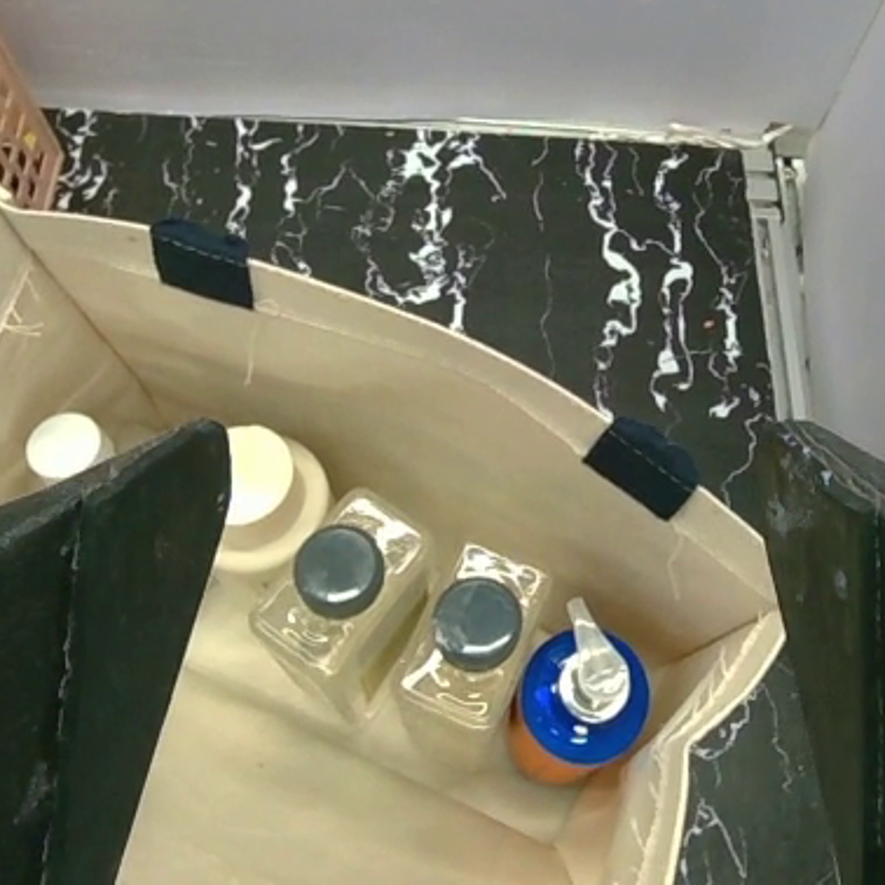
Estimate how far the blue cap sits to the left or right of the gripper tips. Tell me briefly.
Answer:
Maybe 1.1cm to the right.
